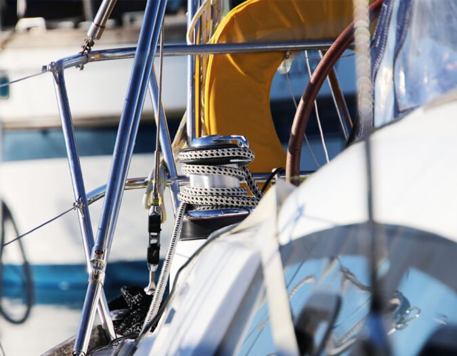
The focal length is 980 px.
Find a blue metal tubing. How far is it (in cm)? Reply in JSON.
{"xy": [193, 51], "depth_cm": 215.6}
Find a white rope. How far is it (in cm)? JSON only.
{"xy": [165, 269], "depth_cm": 173.6}
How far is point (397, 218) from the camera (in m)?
1.115
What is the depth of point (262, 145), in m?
2.531
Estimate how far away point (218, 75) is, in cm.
248.9
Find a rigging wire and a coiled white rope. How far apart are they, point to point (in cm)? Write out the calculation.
Rigging wire: at (158, 123), depth ≈ 180.0 cm
Coiled white rope: at (205, 203), depth ≈ 176.8 cm
Difference across the image ≈ 17.0 cm
Depth difference = 180.0 − 176.8 = 3.2 cm
Straight-line distance = √(difference across the image² + depth difference²) = √(17.0² + 3.2²) = 17.3 cm
